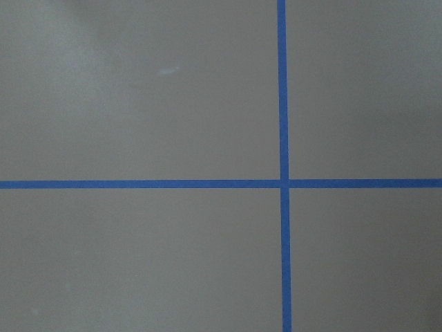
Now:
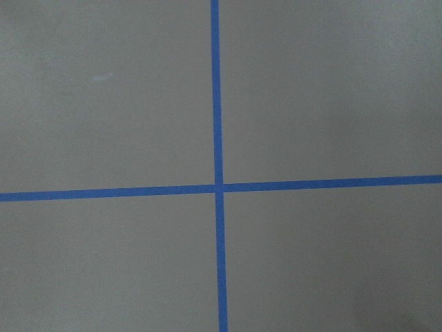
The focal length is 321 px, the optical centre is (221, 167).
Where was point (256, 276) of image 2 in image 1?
[321, 275]
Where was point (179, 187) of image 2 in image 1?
[243, 181]
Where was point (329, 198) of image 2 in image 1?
[402, 197]
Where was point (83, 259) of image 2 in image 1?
[148, 249]
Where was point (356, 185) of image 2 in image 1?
[431, 184]
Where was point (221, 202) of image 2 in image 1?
[286, 198]
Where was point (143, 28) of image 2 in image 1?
[210, 21]
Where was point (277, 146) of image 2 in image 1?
[347, 142]
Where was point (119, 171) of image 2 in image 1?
[185, 164]
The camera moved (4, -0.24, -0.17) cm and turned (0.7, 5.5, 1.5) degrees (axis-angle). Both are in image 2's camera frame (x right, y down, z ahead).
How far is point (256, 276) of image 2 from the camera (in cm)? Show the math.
Match in image 1: (321, 275)
Lens distortion: small
Without the rotation = (321, 275) rotated by (-0.7, -5.5, -1.5) degrees = (291, 274)
Disparity in x = 291 - 256 = 35 px
Pixels from centre = 291 - 221 = 70 px
Depth = (focal length * move right - pixels from centre * move ahead) / disparity = (321 * 4 - 70 * (-0.17)) / 35 = (1284 - (-11.9)) / 35 = 1295.9 / 35 = 37.0 cm
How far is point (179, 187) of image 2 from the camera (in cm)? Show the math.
Match in image 1: (243, 181)
Lens distortion: small
Without the rotation = (243, 181) rotated by (-0.7, -5.5, -1.5) degrees = (213, 185)
Disparity in x = 213 - 179 = 34 px
Pixels from centre = 213 - 221 = -8 px
Depth = (focal length * move right - pixels from centre * move ahead) / disparity = (321 * 4 - (-8) * (-0.17)) / 34 = (1284 - 1.36) / 34 = 1282.64 / 34 = 37.7 cm
